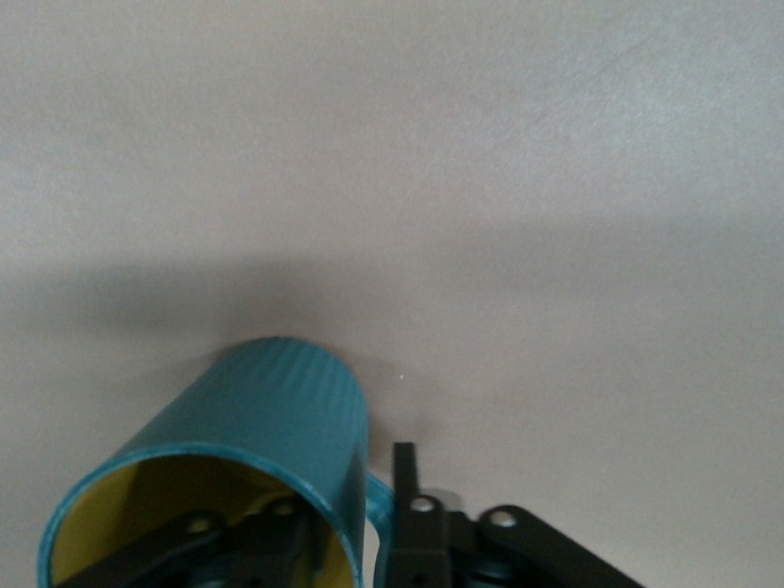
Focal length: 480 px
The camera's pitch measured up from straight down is 11 deg.
